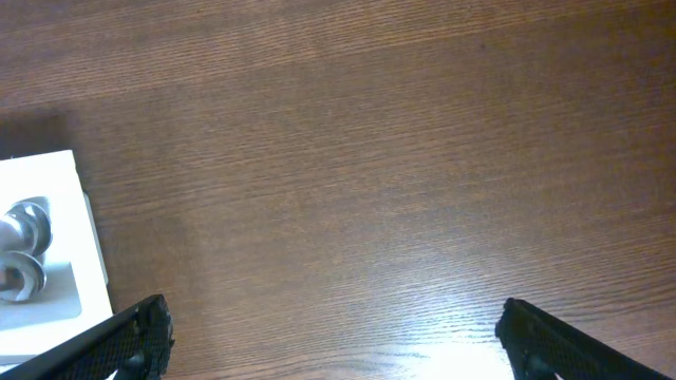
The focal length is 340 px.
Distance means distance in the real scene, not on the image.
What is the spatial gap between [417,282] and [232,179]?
182 millimetres

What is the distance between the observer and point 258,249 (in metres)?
0.292

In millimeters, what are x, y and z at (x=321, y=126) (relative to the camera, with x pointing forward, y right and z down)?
(290, -11, -53)

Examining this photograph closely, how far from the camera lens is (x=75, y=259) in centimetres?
24.0

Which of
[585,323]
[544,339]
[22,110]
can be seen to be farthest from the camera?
[585,323]

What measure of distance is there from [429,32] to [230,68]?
171 mm

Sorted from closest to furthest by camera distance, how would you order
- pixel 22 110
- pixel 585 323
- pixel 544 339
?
pixel 544 339
pixel 22 110
pixel 585 323

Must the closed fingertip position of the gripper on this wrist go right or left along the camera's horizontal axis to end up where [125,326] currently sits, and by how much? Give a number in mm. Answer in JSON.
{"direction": "left", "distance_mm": 46}

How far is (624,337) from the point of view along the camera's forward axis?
31.0 centimetres

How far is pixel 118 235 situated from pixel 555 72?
0.401 metres

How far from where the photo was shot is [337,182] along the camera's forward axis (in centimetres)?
29.3

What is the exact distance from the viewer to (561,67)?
29.7 centimetres

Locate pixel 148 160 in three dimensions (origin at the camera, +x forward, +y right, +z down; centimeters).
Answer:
(28.5, -15.6, -2.3)

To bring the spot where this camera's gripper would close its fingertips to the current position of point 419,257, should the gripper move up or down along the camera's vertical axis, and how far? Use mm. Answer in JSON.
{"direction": "down", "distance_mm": 25}

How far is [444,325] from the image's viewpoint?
30.2cm

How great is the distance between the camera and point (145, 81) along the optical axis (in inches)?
11.11

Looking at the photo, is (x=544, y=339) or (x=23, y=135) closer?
(x=544, y=339)

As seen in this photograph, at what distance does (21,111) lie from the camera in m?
0.279

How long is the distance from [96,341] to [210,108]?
0.246 metres

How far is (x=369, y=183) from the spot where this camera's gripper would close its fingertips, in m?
0.205

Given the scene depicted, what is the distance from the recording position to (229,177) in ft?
0.947

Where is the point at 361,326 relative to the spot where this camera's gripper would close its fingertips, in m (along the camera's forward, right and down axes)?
(0.204, 0.024, 0.086)

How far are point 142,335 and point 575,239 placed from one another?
343 mm

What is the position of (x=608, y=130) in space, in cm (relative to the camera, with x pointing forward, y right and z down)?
(30.1, 24.3, -5.2)

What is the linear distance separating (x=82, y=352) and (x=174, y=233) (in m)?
0.242

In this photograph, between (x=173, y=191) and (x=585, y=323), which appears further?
(x=585, y=323)
